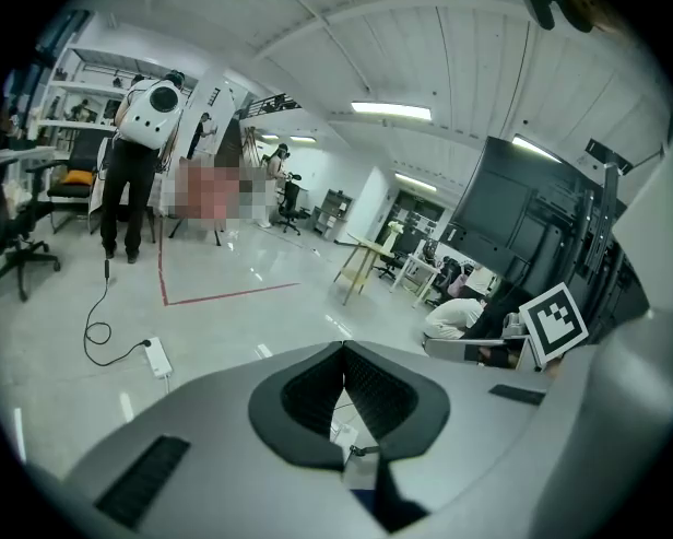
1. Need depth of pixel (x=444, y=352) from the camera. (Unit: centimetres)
Maybe 16.0 centimetres.
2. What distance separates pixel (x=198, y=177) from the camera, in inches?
43.6 inches or so.
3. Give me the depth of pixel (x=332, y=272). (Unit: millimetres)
Roughly 2468 millimetres.
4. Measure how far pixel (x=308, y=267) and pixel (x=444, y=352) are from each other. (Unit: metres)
It's about 2.185 metres.
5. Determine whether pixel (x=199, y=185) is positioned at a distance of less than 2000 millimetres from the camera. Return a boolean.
true
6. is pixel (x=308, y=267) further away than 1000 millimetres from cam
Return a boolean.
true
